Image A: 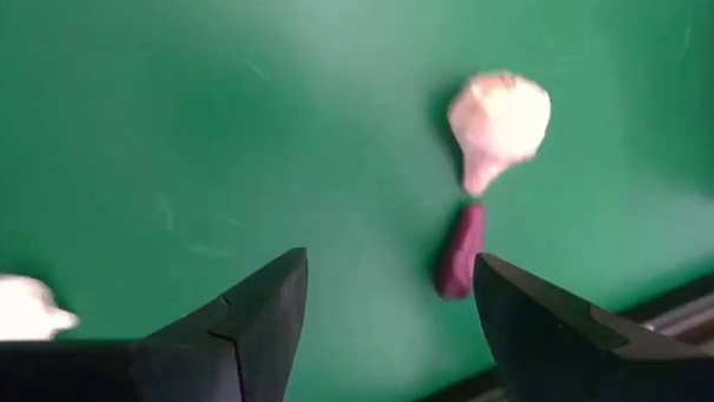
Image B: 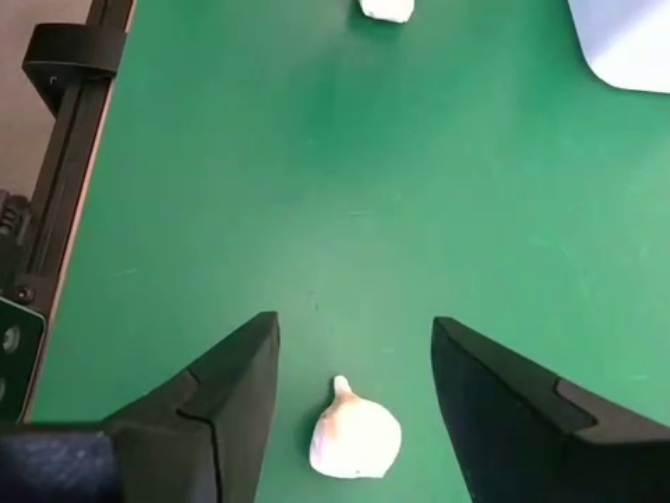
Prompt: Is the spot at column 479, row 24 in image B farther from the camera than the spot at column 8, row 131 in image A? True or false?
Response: True

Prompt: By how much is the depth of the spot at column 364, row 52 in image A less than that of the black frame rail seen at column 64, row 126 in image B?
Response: 0.037m

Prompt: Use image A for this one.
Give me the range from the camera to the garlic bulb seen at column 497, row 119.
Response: Approx. 0.162m

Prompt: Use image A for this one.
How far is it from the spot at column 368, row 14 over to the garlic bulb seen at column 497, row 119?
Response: Approx. 0.075m

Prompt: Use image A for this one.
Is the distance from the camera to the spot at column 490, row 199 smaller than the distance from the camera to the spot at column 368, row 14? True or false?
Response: False

